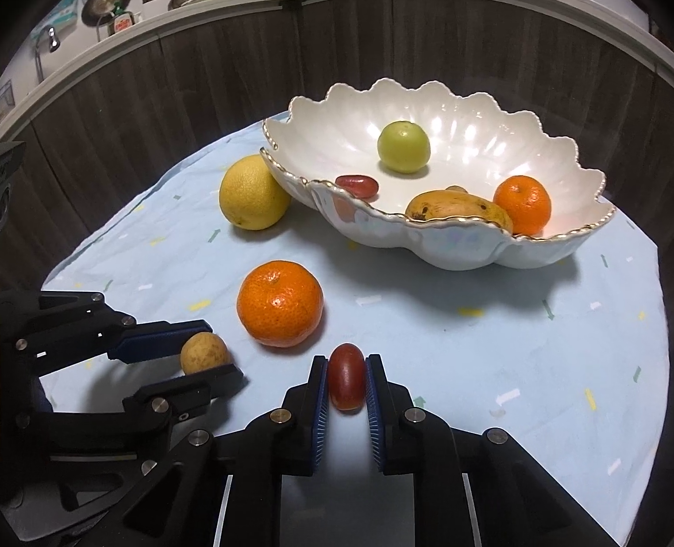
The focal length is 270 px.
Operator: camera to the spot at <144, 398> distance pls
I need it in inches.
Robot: 3.1 inches.
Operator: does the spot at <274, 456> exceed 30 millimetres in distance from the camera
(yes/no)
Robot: yes
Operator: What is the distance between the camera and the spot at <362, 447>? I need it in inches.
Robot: About 4.1 inches.
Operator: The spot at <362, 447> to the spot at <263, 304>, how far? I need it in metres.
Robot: The distance is about 0.080 metres.
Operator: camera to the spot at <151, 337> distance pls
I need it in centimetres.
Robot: Estimated at 10.7 centimetres.
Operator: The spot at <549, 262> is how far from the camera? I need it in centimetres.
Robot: Looks like 11.7 centimetres.
